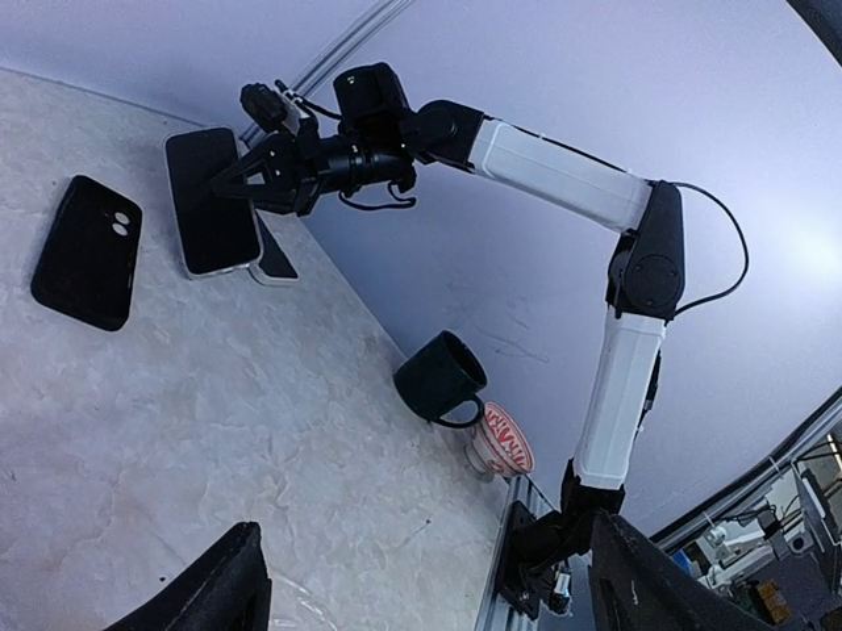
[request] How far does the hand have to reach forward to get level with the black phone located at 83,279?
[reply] 0.189 metres
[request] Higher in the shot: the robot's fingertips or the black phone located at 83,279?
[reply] the black phone located at 83,279
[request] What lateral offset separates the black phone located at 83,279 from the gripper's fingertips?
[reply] 0.239 metres left
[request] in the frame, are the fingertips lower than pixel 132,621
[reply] no
